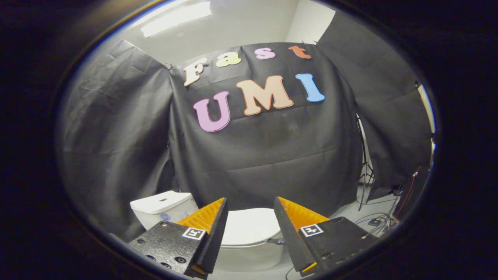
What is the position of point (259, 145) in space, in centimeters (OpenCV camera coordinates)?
(3.7, 1.5, 68.4)

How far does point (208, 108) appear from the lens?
0.74 meters

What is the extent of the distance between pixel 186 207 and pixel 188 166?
1.346 ft

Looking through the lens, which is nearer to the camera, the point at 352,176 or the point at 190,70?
the point at 352,176

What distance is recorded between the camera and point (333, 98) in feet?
2.16

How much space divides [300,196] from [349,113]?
28.51 inches

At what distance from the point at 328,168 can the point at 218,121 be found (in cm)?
73.7

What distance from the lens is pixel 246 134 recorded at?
0.70m

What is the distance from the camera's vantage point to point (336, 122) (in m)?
0.65

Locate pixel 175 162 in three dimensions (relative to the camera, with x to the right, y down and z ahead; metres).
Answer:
(-0.497, 0.149, 0.685)

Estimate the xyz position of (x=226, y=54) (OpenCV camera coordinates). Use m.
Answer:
(-0.216, -0.848, 0.766)

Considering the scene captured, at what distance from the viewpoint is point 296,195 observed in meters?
0.64

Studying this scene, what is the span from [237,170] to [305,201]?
0.47 meters

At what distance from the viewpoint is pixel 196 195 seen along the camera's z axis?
0.68 metres

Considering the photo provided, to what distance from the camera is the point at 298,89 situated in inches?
27.28

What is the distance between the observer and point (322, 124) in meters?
0.66

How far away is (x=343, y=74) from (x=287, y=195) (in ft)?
3.71

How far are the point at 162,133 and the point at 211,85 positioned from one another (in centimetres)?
50.3

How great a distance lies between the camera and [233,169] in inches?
26.96
